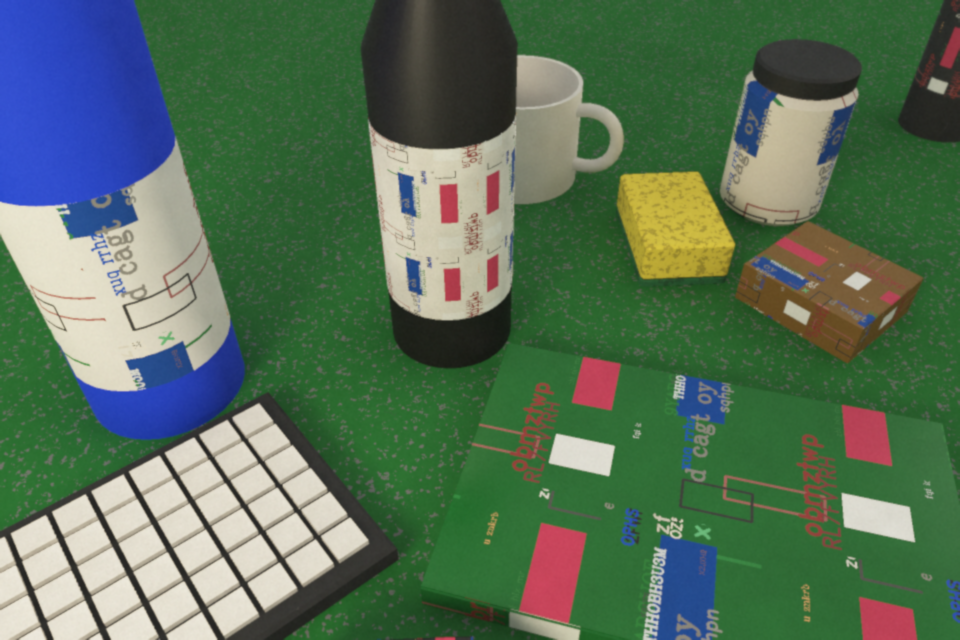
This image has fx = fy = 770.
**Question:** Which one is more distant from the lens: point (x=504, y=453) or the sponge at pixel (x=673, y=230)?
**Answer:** the sponge at pixel (x=673, y=230)

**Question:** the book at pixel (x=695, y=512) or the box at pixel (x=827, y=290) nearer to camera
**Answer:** the book

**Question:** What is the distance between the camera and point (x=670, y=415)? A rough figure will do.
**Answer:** approximately 42 cm

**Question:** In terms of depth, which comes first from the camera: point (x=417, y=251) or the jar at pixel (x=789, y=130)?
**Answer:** point (x=417, y=251)

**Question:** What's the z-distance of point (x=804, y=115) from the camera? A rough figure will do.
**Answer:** approximately 51 cm

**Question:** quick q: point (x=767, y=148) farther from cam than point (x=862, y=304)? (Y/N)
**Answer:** Y

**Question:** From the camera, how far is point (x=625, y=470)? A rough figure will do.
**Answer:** approximately 39 cm

